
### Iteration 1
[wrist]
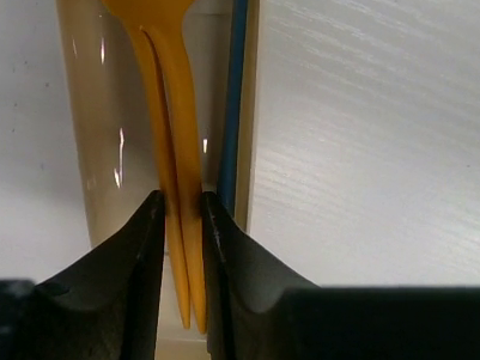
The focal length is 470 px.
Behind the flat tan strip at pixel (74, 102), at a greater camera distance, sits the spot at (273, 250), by 3.5 cm.
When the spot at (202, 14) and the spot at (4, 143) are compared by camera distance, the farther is the spot at (4, 143).
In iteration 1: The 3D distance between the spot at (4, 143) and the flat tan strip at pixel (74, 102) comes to 3.0 cm.

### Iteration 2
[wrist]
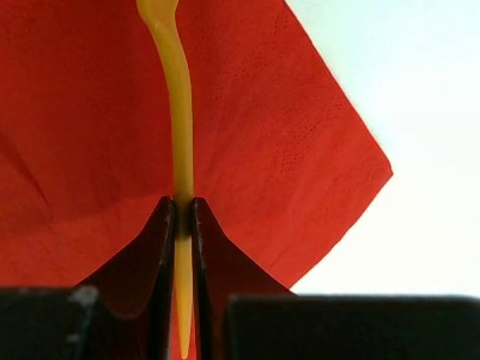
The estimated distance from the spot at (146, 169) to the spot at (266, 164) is 4.9 cm.
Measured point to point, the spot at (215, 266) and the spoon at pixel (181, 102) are 6.1 cm apart.
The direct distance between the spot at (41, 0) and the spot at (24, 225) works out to 6.9 cm.
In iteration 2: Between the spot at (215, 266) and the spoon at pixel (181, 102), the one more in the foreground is the spot at (215, 266).

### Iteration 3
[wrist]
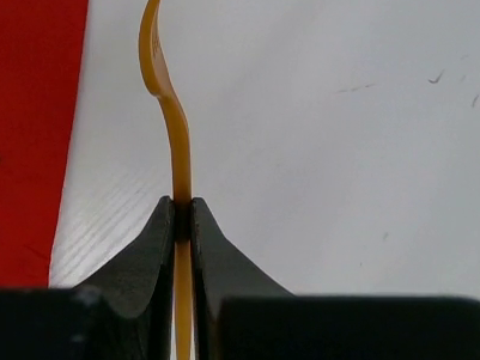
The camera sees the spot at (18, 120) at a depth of 24.1 cm.
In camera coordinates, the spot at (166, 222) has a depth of 11.5 cm.
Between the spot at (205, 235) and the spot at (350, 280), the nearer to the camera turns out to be the spot at (205, 235).

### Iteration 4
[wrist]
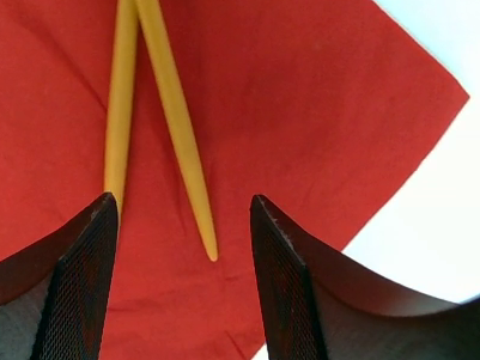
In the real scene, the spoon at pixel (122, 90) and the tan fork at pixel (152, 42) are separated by 2.2 cm, point to point.
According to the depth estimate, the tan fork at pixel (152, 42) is 16.1 cm from the camera.
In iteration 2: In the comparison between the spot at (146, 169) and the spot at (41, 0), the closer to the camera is the spot at (41, 0).
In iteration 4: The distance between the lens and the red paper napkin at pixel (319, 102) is 19.5 cm.
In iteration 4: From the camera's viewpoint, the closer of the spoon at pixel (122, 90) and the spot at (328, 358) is the spot at (328, 358).
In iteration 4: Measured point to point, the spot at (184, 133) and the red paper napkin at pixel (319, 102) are 5.8 cm apart.
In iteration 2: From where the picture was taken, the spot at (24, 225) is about 14.0 cm away.
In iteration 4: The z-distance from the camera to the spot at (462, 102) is 21.3 cm.
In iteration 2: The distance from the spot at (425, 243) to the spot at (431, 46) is 13.0 cm.
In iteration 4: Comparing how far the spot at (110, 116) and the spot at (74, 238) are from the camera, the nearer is the spot at (74, 238).
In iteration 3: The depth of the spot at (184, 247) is 10.0 cm.
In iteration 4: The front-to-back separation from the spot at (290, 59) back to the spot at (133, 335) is 3.9 cm.
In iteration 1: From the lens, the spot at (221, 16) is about 12.5 cm away.
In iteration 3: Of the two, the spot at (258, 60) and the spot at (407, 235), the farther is the spot at (407, 235).
